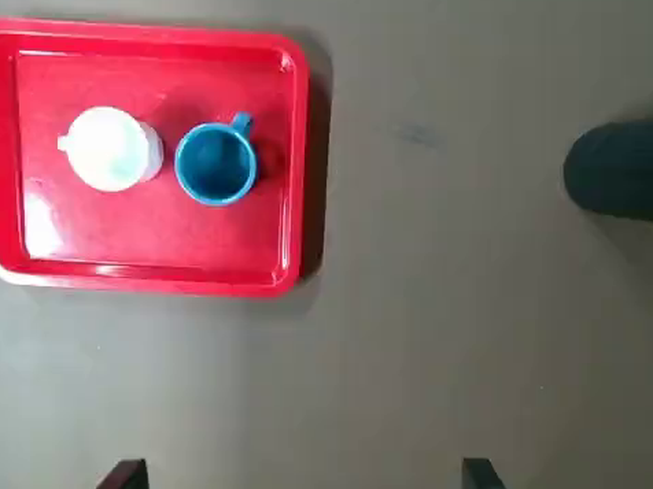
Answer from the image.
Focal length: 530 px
the white cup camera distance (cm) ... 50.9
end effector aim correction toward the white cup (cm; positive means right and down) ... -21.1, -13.4
